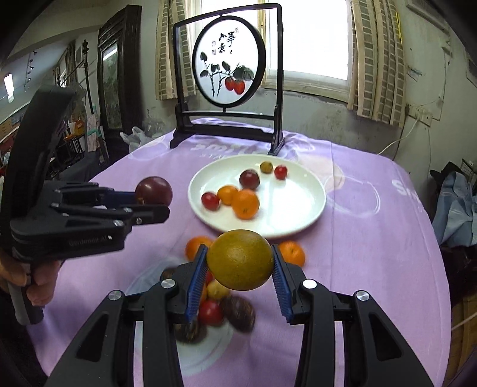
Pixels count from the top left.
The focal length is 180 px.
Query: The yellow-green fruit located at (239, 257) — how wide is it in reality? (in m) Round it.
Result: 0.04
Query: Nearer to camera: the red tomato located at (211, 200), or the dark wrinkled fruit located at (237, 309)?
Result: dark wrinkled fruit
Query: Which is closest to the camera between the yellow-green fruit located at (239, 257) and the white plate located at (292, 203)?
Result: yellow-green fruit
